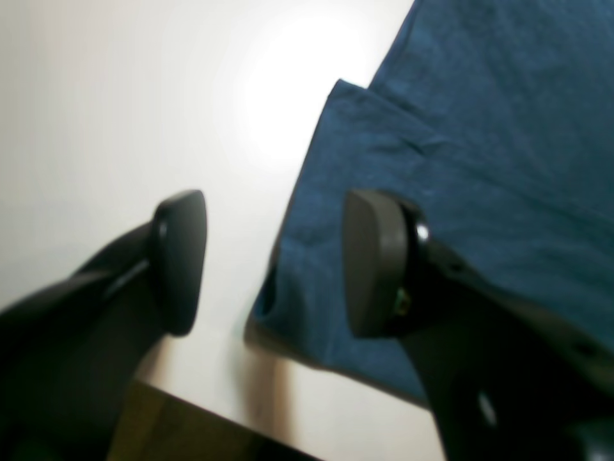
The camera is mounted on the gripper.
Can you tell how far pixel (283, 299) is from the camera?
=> 6.4 in
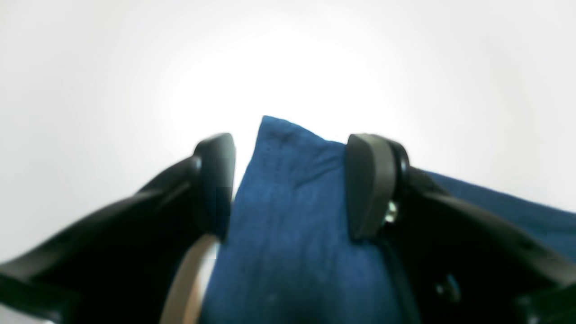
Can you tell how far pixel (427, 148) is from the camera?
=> 4.7 in
